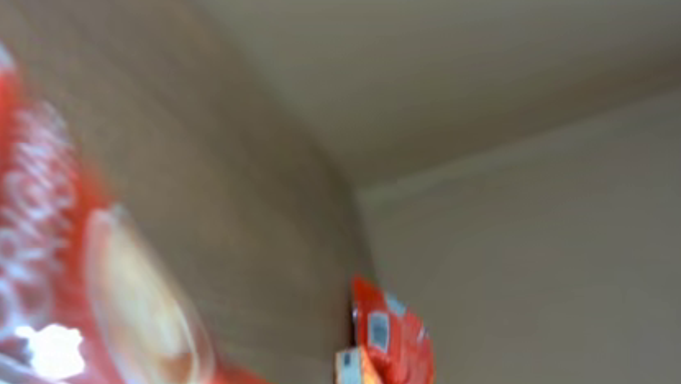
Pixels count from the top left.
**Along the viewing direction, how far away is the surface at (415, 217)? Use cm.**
76.8

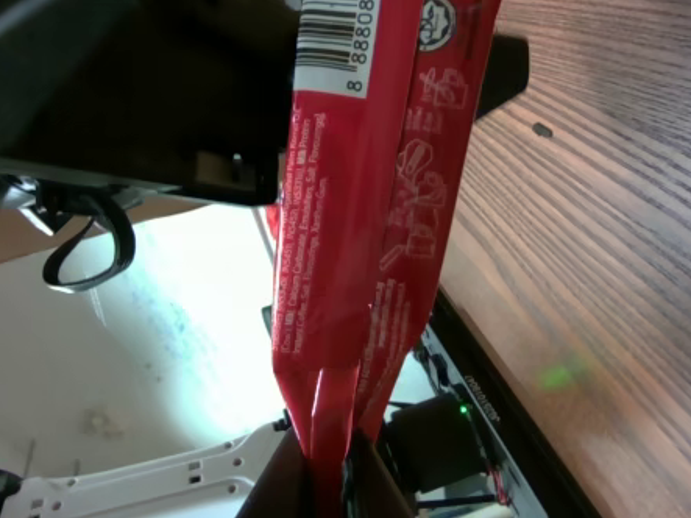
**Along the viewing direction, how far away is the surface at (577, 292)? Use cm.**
23.5

